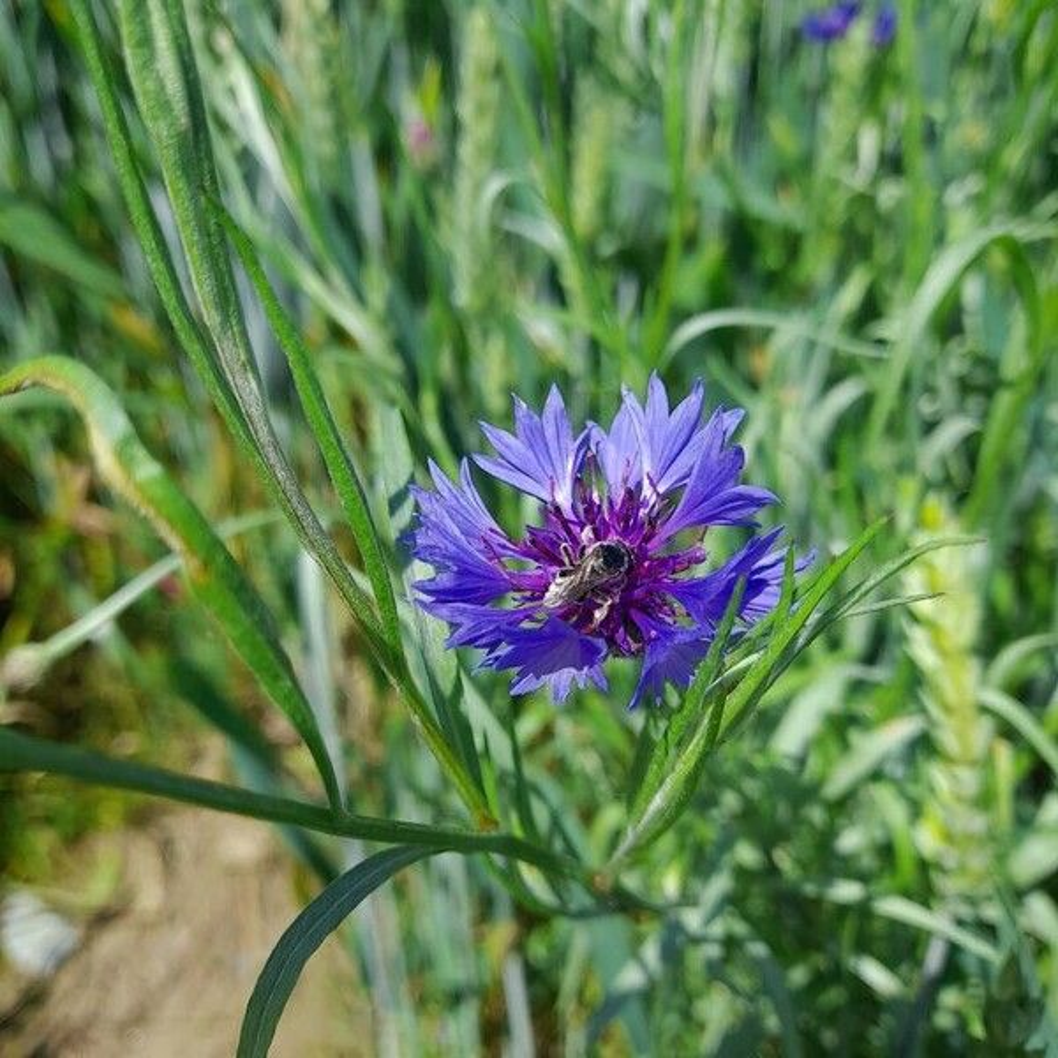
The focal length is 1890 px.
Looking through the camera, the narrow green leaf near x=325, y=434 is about 6.8 inches away.
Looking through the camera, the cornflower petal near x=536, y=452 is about 8.4 inches away.
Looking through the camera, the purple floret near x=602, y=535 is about 8.2 inches away.
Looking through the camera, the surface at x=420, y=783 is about 12.2 inches away.
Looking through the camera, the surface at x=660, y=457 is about 8.1 inches away.
